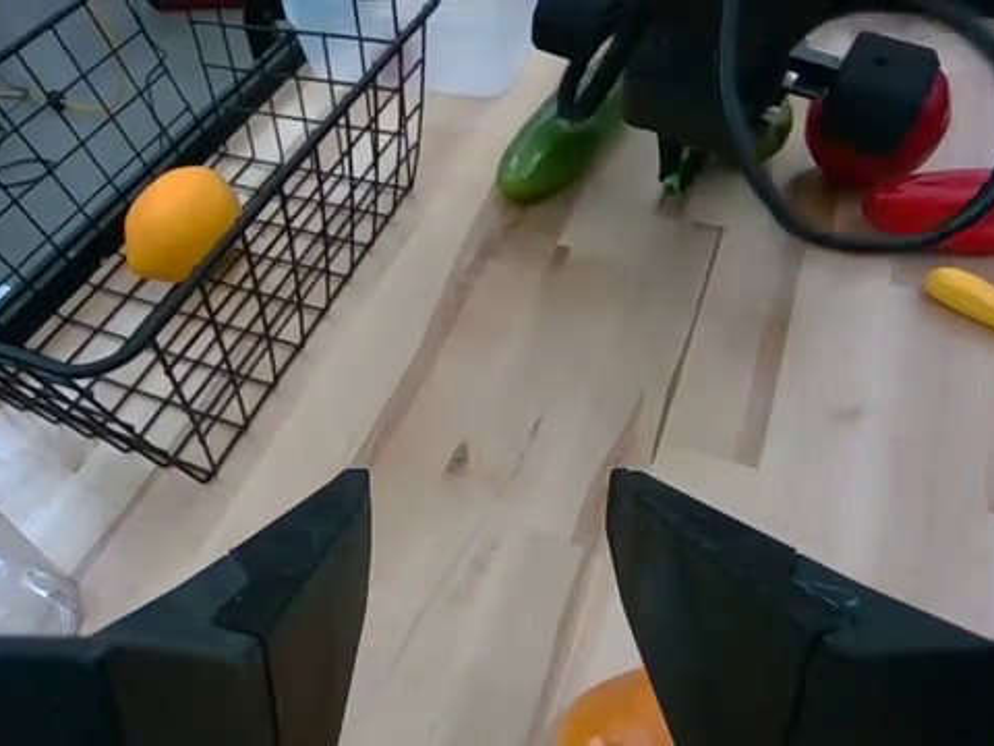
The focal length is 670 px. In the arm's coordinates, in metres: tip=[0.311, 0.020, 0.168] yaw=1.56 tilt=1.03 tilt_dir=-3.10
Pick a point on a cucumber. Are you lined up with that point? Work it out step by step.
Cucumber: pixel (560, 141)
Going straight down, the gripper lands at: (501, 732)
Offset right in the image ≈ 0.057 m
Offset up in the image ≈ 0.317 m
Image right, in the arm's axes = (cos(yaw), sin(yaw)) = (cos(1.56), sin(1.56)) = (0.011, 1.000)
Image up, in the arm's axes = (-sin(yaw), cos(yaw)) = (-1.000, 0.011)
Move = offset right * image right + offset up * image up = 0.057 * (0.011, 1.000) + 0.317 * (-1.000, 0.011) = (-0.316, 0.060) m
Target = tip + move = (0.311, 0.020) + (-0.316, 0.060) = (-0.005, 0.080) m
Distance to move = sqrt((-0.316)^2 + 0.060^2) = 0.322 m
Lined up (within 0.02 m)? 0.322 >= 0.02, so no
